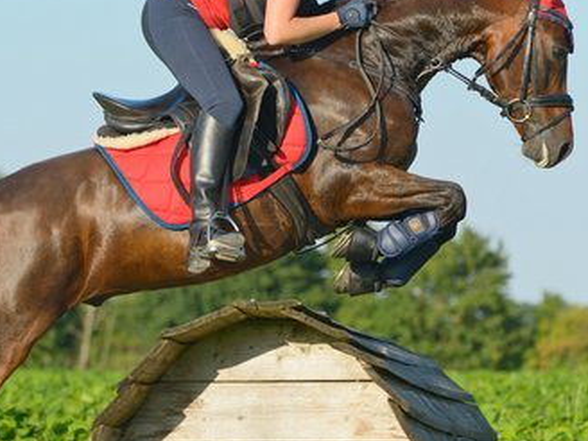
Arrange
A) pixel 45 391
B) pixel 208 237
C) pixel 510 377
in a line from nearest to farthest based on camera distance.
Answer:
pixel 208 237 → pixel 45 391 → pixel 510 377

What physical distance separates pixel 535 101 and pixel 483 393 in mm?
31417

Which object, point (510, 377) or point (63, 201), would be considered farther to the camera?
point (510, 377)

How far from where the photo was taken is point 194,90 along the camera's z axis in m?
16.3

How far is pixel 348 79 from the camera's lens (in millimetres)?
16837

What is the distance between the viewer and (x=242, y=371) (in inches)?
667

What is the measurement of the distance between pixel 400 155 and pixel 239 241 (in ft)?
4.49

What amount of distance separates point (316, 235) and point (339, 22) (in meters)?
1.12

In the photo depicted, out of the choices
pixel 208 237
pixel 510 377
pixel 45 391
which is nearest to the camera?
pixel 208 237

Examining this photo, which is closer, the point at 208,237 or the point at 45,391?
the point at 208,237

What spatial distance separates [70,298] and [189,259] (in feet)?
2.90

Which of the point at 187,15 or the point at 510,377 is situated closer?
the point at 187,15

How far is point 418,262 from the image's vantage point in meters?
16.8

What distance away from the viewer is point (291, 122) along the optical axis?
16440 millimetres

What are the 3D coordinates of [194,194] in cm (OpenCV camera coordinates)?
(-48, -13, 1601)

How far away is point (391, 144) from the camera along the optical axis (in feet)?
54.8

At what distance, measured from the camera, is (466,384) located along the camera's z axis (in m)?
57.8

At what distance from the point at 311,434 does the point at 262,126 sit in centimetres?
159

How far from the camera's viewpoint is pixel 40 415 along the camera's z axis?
38044 millimetres

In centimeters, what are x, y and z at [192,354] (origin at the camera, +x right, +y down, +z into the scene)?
(-53, 70, 1714)

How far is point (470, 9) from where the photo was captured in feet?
57.4

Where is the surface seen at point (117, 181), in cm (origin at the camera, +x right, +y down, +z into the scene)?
(-89, -19, 1650)

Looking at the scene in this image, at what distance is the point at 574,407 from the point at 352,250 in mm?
23586
